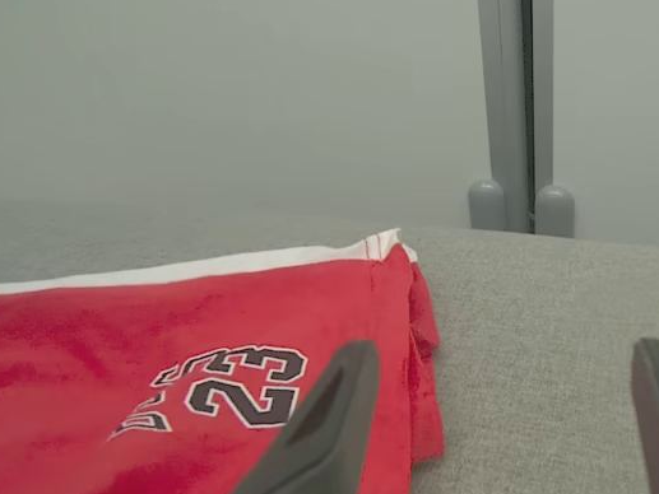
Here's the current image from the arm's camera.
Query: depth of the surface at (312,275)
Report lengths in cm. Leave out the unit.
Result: 26.1
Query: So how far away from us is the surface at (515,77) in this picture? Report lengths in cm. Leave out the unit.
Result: 58.0
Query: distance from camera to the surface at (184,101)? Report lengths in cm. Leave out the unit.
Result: 77.1
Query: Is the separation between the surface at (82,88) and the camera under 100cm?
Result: yes
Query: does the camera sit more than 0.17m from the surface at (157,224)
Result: yes
